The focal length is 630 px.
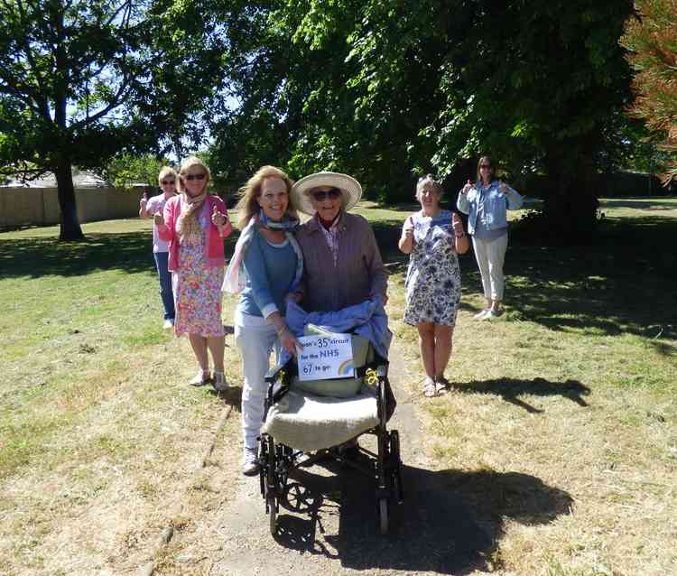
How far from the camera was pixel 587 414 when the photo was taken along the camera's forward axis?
4.99 metres

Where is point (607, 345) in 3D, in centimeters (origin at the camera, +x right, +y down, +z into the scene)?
(297, 63, 691)

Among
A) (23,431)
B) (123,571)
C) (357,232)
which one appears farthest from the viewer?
(23,431)

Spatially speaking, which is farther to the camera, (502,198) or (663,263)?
(663,263)

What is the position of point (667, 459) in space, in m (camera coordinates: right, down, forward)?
(2.21, 1.15, 4.20)

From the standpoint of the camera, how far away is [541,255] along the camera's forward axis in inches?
567

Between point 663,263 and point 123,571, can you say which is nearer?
point 123,571

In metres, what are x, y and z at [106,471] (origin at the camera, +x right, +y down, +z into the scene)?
(-1.59, 1.26, 4.29)

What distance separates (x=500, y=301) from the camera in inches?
341

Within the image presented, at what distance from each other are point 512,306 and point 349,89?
6226 mm

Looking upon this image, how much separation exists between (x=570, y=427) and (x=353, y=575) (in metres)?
2.38

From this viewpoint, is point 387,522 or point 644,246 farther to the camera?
point 644,246

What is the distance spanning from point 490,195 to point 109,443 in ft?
17.9

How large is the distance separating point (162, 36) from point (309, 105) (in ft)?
31.4

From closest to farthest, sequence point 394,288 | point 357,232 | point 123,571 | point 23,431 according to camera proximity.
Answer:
point 123,571 → point 357,232 → point 23,431 → point 394,288

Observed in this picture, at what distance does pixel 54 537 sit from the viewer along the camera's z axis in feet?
11.5

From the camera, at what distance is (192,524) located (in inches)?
144

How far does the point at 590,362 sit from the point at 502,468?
2.62 metres

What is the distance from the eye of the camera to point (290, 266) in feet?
13.1

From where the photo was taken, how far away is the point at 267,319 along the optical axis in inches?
150

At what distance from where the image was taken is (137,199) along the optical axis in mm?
44125

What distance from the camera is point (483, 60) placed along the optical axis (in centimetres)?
1030

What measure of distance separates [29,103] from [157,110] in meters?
4.40
